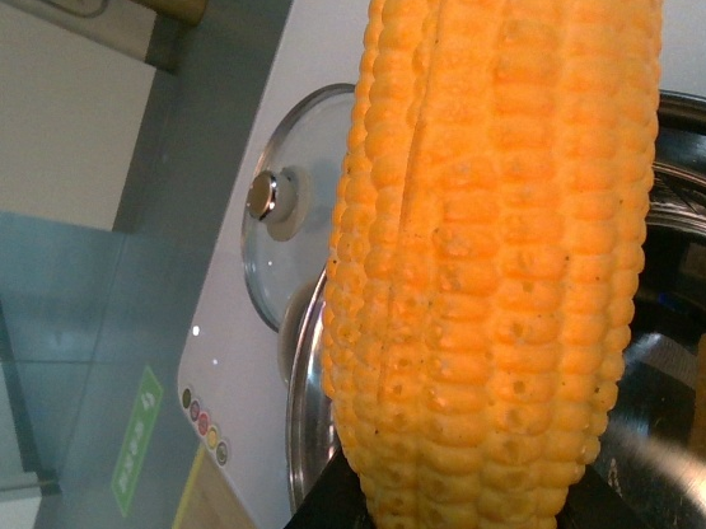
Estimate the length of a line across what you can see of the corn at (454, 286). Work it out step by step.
Real size ≈ 4.6 cm
Edges: (327, 272), (632, 306)
Size in the image = √((632 − 327)² + (306 − 272)²) = 307 px
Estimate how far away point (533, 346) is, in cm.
6.5
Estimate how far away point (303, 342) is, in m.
0.25
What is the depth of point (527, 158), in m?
0.06
